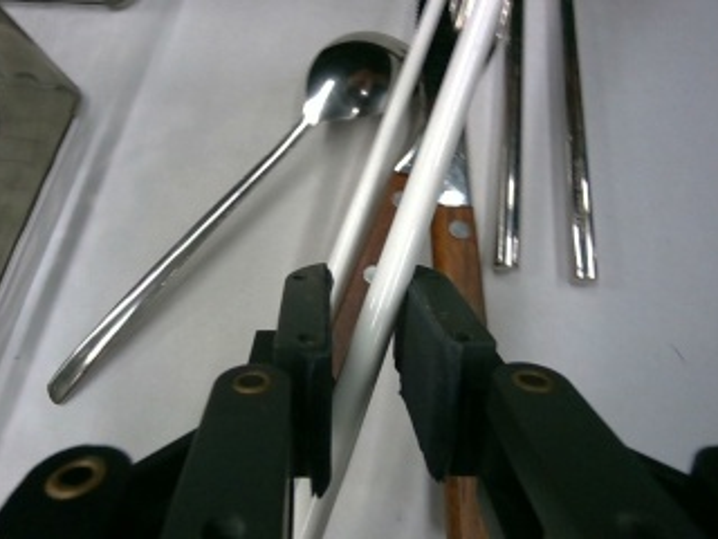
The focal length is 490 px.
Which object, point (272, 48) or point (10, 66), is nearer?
point (10, 66)

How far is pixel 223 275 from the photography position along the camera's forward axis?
0.553ft

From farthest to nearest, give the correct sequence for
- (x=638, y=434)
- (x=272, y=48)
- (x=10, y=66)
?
(x=272, y=48) → (x=10, y=66) → (x=638, y=434)

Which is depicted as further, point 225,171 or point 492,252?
point 225,171

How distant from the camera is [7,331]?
0.170 m

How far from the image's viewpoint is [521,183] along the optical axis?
166 mm

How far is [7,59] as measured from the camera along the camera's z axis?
0.160m

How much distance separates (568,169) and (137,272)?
15.4 centimetres

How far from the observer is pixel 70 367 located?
0.529ft

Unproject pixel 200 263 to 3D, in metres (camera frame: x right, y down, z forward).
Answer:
(-0.057, -0.002, 0.171)

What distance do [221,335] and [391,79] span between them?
0.109 m

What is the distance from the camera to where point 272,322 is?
0.528 feet

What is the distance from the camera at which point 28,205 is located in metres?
0.180

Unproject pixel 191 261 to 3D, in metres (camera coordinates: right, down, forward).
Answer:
(-0.060, -0.003, 0.171)

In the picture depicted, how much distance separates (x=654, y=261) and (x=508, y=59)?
0.283 feet

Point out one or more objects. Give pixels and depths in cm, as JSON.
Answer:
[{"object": "wooden-handled knife", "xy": [458, 254], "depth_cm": 14.9}, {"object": "steel spoon", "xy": [218, 212], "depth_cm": 17.1}]

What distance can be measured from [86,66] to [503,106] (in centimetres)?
17.7

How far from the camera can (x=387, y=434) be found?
147 mm
